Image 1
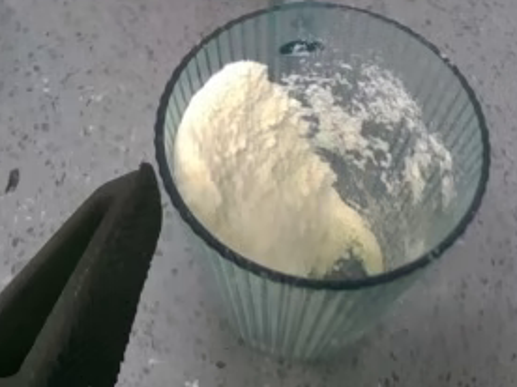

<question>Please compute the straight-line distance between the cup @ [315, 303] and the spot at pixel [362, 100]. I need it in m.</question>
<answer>around 0.075 meters</answer>
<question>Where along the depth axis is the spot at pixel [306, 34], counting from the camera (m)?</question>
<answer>around 0.184 meters</answer>
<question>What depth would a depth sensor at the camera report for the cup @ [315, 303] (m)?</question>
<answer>around 0.141 meters</answer>
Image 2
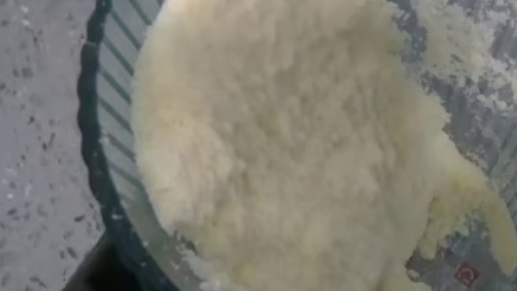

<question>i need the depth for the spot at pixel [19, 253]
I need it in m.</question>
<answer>around 0.186 meters</answer>
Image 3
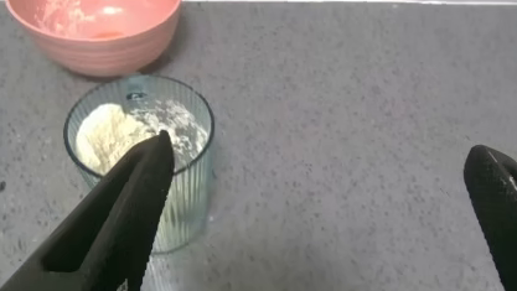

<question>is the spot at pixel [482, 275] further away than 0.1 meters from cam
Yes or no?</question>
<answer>yes</answer>
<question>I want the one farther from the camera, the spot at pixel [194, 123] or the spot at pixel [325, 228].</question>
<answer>the spot at pixel [325, 228]</answer>
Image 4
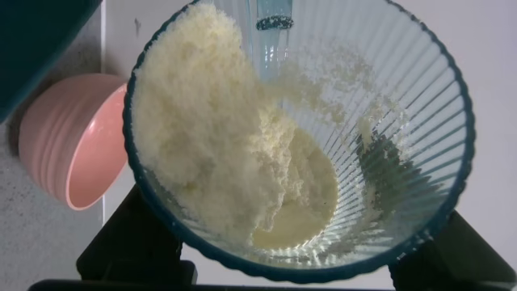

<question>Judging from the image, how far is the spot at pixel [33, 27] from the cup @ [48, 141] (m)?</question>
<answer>around 0.113 meters</answer>
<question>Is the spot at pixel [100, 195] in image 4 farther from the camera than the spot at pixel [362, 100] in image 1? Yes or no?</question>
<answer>yes</answer>
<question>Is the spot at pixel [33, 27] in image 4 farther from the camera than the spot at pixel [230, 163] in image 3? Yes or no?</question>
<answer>no</answer>
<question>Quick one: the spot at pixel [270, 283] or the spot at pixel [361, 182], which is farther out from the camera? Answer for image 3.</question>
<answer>the spot at pixel [361, 182]</answer>
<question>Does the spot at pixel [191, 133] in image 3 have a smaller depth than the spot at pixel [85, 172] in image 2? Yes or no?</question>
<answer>no</answer>
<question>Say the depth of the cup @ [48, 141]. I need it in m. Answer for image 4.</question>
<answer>around 0.212 meters</answer>
